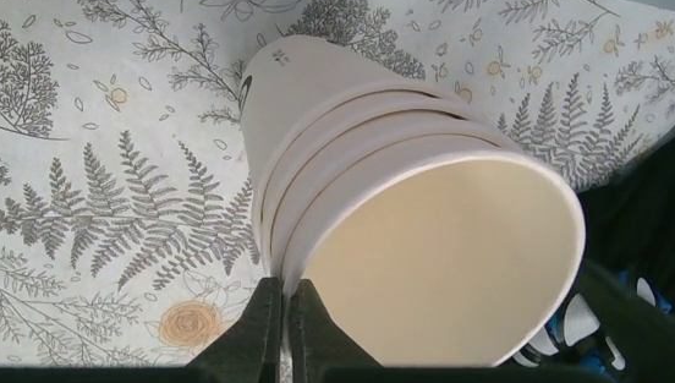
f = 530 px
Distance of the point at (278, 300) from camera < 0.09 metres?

no

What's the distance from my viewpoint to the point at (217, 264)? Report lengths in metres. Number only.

0.325

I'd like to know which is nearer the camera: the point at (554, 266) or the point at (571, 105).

point at (554, 266)

